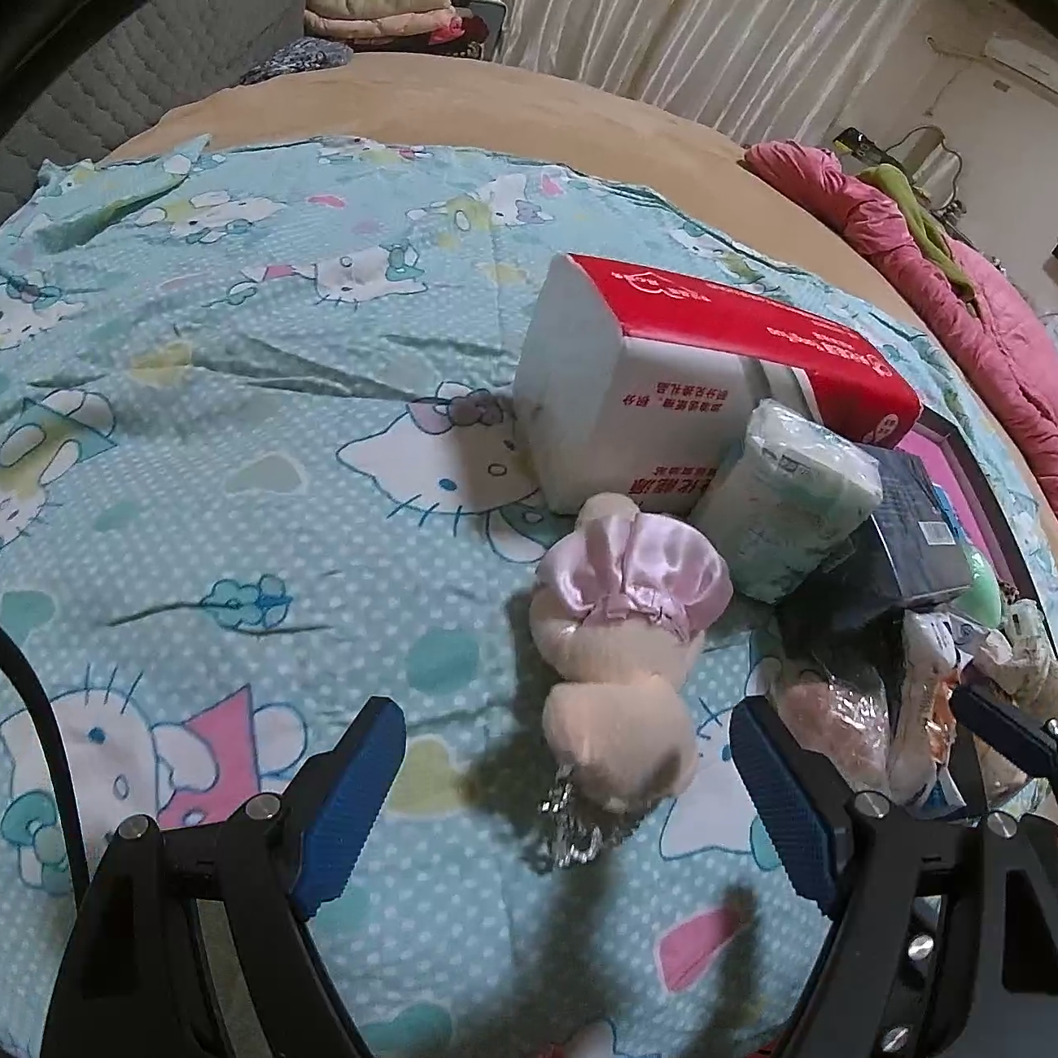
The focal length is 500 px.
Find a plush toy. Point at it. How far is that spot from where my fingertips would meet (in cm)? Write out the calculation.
Where the fingertips would meet: at (570, 699), depth ≈ 13.1 cm
Plush toy: at (632, 589), depth ≈ 14.5 cm
Ahead = object depth - fingertip depth = 14.5 - 13.1 = 1.4 cm
Right of the fingertips ≈ 1.8 cm
Down from the fingertips ≈ -2.9 cm
Straight-line distance = √(ahead² + right² + down²) = √(1.4² + 1.8² + (-2.9)²) = 3.7 cm
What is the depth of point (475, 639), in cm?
15.6
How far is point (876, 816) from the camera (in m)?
0.067
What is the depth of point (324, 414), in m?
0.179
